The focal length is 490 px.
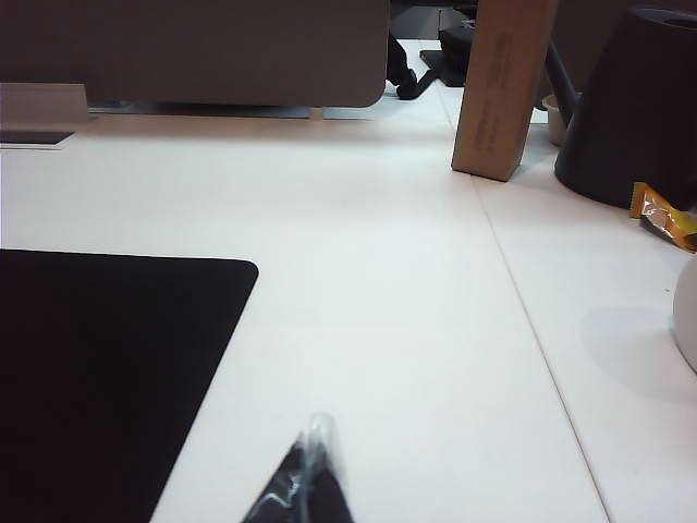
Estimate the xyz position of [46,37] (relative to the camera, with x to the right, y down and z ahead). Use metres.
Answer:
(-0.427, -0.308, 0.685)

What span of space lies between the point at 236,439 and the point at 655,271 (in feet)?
1.156

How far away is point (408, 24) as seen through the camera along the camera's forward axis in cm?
334.8

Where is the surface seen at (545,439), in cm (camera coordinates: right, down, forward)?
(10.2, 9.6, 26.7)

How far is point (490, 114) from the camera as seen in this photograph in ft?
1.745

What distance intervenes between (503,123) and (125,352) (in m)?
0.424

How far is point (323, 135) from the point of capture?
686 millimetres

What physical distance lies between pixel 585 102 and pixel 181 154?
466 millimetres

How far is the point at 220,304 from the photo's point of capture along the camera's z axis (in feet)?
1.172

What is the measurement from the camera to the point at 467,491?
241 mm

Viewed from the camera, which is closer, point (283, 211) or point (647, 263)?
point (647, 263)

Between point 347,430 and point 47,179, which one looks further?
point 47,179

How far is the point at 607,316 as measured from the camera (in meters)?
0.358

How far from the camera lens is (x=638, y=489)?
24.3cm

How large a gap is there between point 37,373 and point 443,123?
1.999 ft

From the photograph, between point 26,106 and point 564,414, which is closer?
point 564,414

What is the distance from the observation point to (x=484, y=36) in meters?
0.500

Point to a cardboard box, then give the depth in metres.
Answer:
[501,86], 0.514 metres
